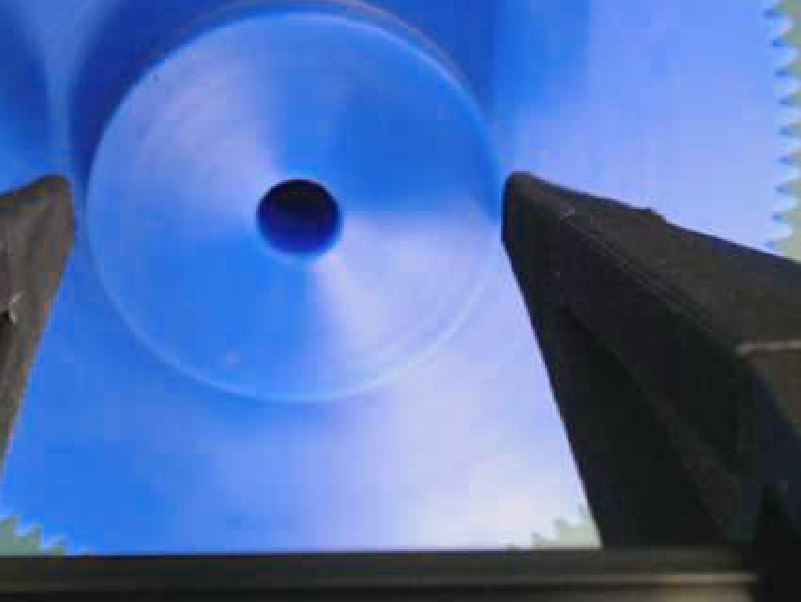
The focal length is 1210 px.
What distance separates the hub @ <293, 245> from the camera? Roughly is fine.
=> approximately 18 cm
